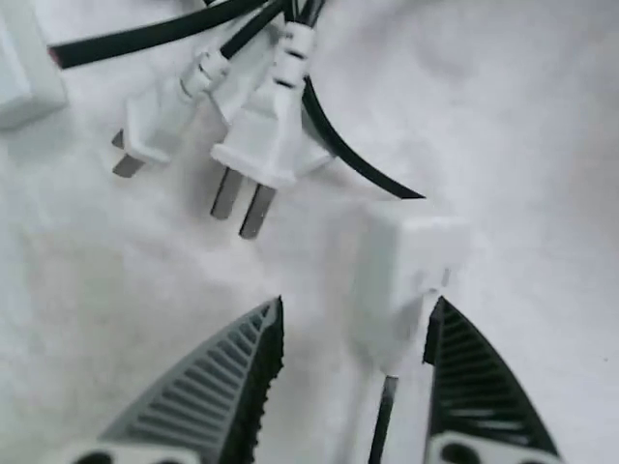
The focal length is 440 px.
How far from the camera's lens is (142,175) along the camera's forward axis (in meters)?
0.15

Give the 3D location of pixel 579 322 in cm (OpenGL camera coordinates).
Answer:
(9.2, -3.2, -14.6)

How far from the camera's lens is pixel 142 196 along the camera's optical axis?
151 millimetres

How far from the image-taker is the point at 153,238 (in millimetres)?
155

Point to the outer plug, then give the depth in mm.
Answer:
(156, 131), 118 mm

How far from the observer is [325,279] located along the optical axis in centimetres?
15.0

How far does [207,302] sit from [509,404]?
10.3 centimetres

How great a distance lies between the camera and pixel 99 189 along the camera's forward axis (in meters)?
0.15

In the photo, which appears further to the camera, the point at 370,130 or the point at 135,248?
the point at 135,248

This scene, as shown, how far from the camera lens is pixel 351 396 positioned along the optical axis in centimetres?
16.1

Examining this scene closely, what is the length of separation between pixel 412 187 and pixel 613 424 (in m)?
0.11

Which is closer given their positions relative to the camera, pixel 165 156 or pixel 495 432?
pixel 495 432

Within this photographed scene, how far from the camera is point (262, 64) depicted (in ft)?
0.42

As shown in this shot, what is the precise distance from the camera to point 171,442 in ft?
0.27

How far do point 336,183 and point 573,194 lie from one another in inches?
2.83

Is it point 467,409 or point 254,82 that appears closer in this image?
point 467,409

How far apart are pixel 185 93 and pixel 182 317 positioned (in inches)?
3.28

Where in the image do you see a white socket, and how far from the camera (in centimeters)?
[400, 275], 13.6 centimeters

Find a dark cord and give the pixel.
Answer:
[384,424]

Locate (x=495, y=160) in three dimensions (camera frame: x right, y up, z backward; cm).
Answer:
(6.0, 2.0, -13.4)
